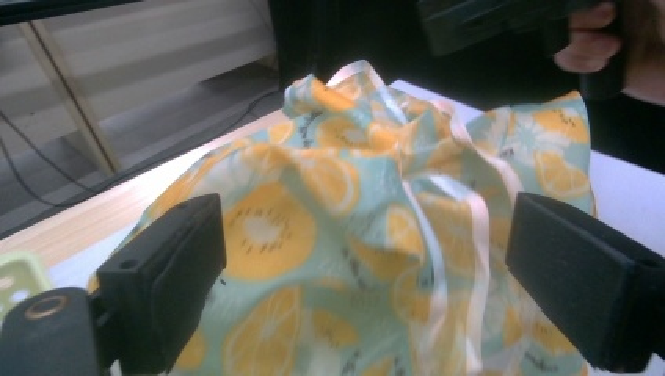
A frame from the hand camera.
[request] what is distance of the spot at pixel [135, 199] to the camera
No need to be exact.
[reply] Approximately 0.41m.
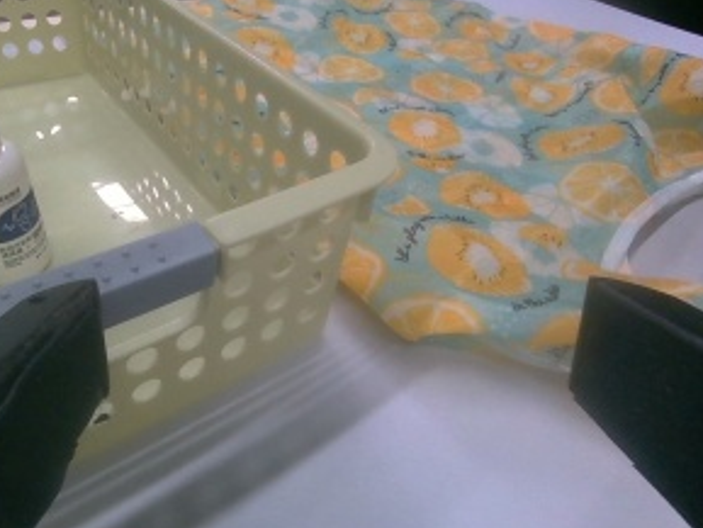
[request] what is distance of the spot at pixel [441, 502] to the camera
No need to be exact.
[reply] Approximately 0.17m.
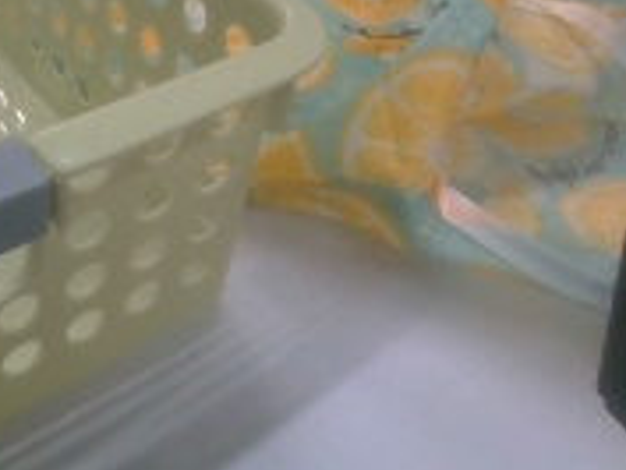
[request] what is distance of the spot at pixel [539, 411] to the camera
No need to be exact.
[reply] Approximately 0.20m.
